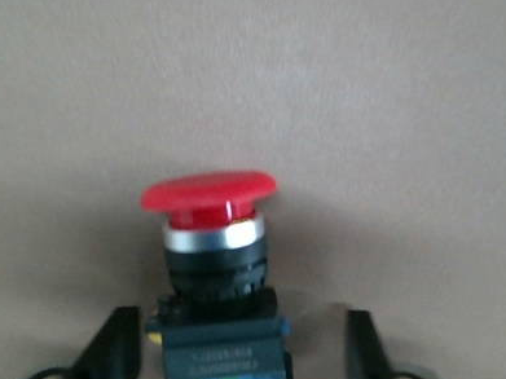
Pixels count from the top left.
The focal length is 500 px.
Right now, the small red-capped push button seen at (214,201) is 2.2 in from the gripper tips.
